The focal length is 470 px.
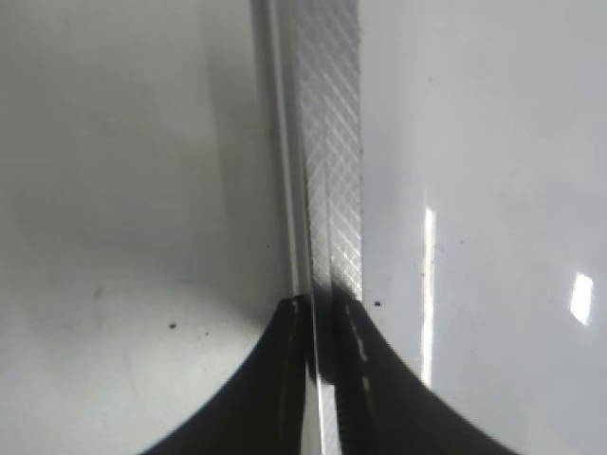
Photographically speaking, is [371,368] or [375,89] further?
[375,89]

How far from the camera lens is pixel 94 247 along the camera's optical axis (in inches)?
4.18

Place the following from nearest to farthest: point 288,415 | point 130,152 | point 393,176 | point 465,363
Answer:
point 288,415
point 130,152
point 393,176
point 465,363

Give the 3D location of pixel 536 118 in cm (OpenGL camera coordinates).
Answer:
(6.9, 2.8, -13.9)

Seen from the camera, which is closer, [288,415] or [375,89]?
[288,415]

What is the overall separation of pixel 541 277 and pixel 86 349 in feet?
0.46

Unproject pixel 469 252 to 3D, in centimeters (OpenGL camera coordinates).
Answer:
(5.2, -1.3, -14.5)

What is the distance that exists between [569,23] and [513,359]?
4.42 inches

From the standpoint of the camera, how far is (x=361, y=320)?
0.353 ft

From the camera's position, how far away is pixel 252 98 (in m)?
0.11

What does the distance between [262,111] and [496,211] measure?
8.0 centimetres

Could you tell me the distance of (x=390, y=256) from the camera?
0.443 ft

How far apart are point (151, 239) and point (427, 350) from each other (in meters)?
0.10

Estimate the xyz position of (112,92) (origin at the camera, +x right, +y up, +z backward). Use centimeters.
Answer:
(-4.0, 2.5, -9.9)

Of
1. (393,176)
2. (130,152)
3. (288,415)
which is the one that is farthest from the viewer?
(393,176)

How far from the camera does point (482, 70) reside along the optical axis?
0.419 ft

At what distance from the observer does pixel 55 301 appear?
10.7 centimetres

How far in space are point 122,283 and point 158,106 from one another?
0.04m

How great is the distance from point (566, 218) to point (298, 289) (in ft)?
0.31

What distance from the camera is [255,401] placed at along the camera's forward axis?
7.6cm

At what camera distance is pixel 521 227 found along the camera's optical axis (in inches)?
5.89

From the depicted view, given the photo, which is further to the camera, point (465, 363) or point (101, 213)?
point (465, 363)

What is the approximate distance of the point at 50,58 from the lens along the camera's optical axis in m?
0.09
